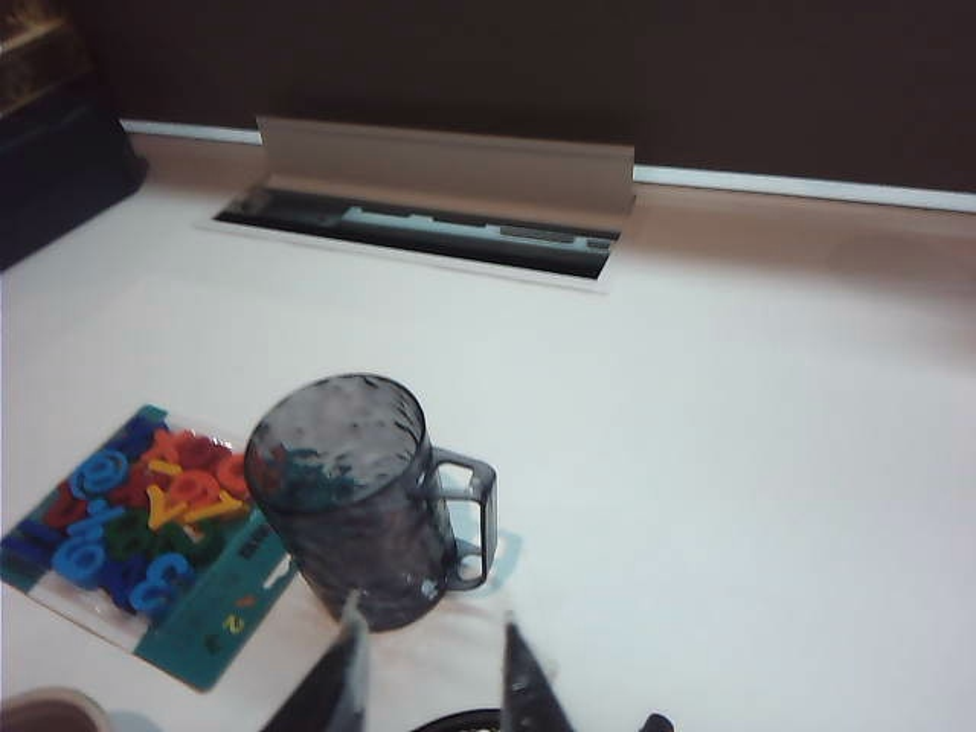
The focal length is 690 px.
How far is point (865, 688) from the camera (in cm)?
28.6
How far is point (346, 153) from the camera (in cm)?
64.3
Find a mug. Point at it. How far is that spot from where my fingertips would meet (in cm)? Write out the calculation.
Where the fingertips would meet: at (432, 633), depth ≈ 9.6 cm
Mug: at (343, 461), depth ≈ 34.2 cm
Ahead = object depth - fingertip depth = 34.2 - 9.6 = 24.6 cm
Right of the fingertips ≈ -6.7 cm
Down from the fingertips ≈ 1.1 cm
Distance = √(ahead² + right² + down²) = √(24.6² + (-6.7)² + 1.1²) = 25.5 cm
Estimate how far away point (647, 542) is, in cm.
34.7
